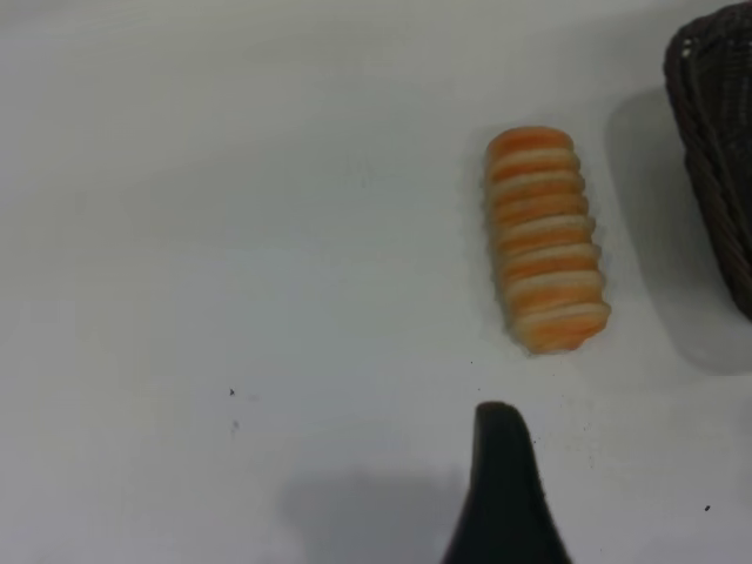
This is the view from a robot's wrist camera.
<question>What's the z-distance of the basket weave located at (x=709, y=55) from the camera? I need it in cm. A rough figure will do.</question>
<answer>Its depth is about 43 centimeters.</answer>
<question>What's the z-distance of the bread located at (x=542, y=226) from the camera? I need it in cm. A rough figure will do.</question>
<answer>Its depth is about 44 centimeters.</answer>
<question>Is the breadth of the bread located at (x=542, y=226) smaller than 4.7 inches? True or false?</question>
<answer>True.</answer>
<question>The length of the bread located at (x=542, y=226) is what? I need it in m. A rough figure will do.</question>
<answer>My estimate is 0.14 meters.</answer>
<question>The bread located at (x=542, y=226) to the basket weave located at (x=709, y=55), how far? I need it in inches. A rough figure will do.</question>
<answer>Just about 5 inches.</answer>
